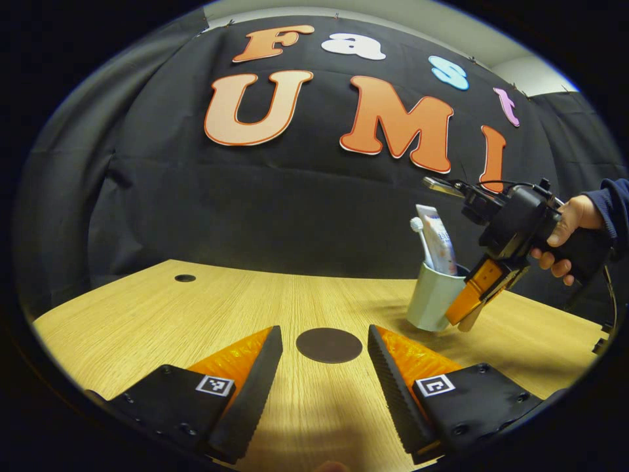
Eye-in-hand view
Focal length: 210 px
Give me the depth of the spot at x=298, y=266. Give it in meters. 0.629 meters
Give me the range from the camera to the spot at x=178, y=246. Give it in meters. 0.582 meters
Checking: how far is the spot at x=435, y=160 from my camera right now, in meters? 0.578 meters
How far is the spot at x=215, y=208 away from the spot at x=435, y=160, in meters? 0.721 meters
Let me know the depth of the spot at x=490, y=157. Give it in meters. 0.584 meters
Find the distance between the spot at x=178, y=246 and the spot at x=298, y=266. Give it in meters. 0.405 meters
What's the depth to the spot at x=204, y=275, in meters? 0.521 meters
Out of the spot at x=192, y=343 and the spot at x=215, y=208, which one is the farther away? the spot at x=215, y=208
